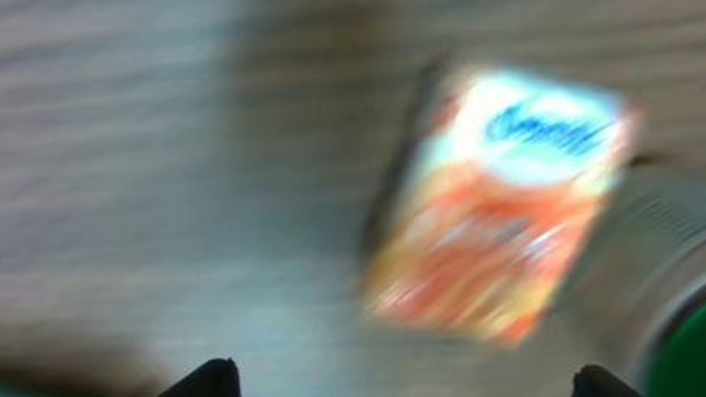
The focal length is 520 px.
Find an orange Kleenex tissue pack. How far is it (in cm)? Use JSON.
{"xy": [505, 173], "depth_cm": 13.1}
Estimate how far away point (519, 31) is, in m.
0.144
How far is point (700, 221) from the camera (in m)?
0.136
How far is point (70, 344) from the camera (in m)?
0.160
